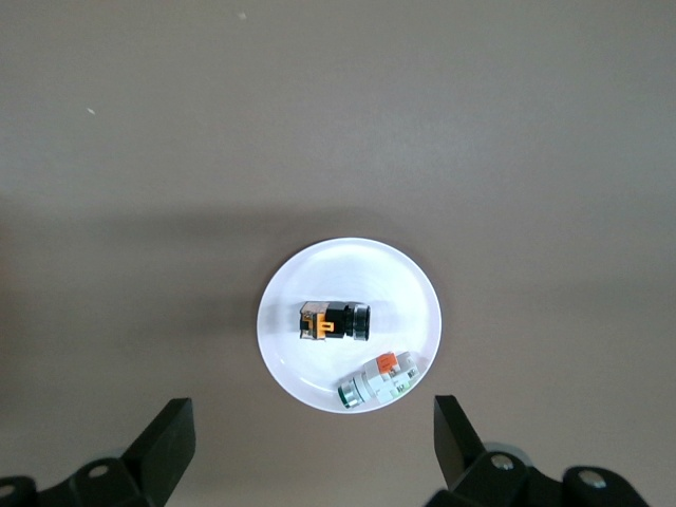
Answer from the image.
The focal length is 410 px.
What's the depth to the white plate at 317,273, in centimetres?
Approx. 41.2 cm

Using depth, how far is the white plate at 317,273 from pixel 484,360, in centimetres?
Approx. 20.3 cm

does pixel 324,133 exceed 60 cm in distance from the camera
No

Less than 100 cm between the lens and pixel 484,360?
Yes

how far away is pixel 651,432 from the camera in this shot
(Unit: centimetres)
Approx. 45.8 cm

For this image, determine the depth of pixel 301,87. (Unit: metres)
Approx. 0.382 m

